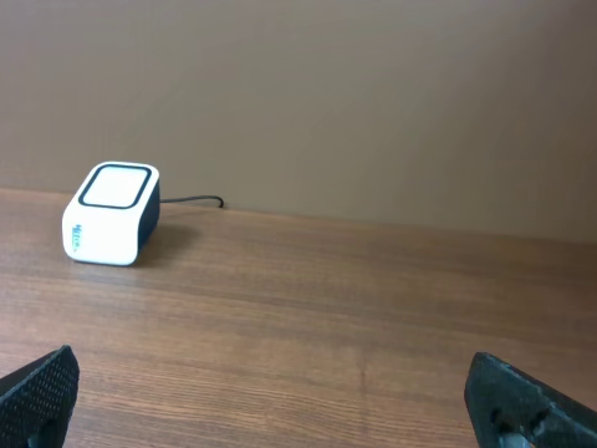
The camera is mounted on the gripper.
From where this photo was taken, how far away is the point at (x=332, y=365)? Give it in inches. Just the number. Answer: 14.0
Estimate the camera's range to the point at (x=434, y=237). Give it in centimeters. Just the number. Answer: 61.8
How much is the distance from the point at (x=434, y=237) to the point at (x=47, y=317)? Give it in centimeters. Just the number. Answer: 51.2
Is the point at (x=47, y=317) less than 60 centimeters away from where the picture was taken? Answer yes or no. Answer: Yes.
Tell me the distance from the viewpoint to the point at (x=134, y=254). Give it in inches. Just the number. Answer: 17.9
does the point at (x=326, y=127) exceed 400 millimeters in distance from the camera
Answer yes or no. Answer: Yes.
